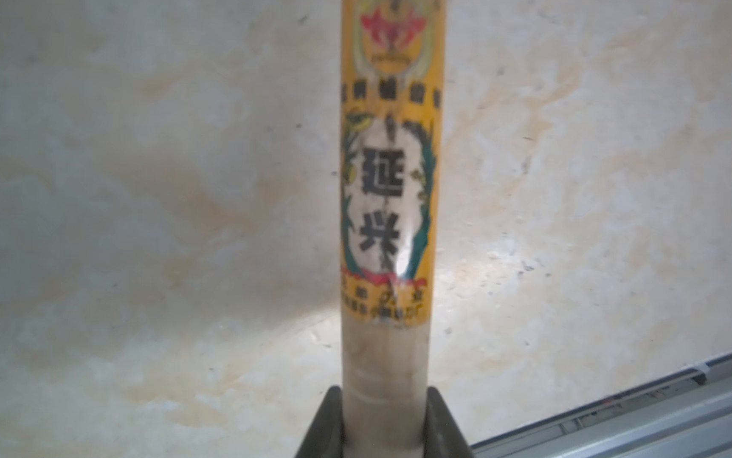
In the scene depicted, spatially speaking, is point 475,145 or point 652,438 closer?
point 475,145

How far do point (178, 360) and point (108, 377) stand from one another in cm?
3.1

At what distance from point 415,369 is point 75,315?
148 millimetres

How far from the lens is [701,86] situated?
0.462ft

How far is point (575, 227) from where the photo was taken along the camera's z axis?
0.146 metres

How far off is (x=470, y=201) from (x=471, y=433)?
127 mm

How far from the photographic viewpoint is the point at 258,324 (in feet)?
0.442

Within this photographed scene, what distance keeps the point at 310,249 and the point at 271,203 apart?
25mm

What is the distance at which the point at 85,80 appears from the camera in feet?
0.362

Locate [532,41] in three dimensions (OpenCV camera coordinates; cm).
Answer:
(7.5, -7.8, 12.6)

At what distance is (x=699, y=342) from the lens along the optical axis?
172 millimetres

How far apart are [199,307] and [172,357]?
26 millimetres

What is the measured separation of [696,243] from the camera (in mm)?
157

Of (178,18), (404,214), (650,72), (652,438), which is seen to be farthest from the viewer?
(652,438)

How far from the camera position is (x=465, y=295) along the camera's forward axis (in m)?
0.145

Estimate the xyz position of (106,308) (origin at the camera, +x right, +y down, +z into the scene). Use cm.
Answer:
(-11.2, 3.2, 12.5)

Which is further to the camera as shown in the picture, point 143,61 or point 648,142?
point 648,142

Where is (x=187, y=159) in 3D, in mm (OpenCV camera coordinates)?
(-73, -26, 119)

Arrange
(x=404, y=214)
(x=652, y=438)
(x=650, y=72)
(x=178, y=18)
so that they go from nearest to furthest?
1. (x=404, y=214)
2. (x=178, y=18)
3. (x=650, y=72)
4. (x=652, y=438)

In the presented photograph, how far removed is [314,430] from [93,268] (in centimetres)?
11.7

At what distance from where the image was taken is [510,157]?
0.442 feet

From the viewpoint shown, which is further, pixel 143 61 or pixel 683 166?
pixel 683 166

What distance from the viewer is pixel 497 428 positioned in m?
0.164
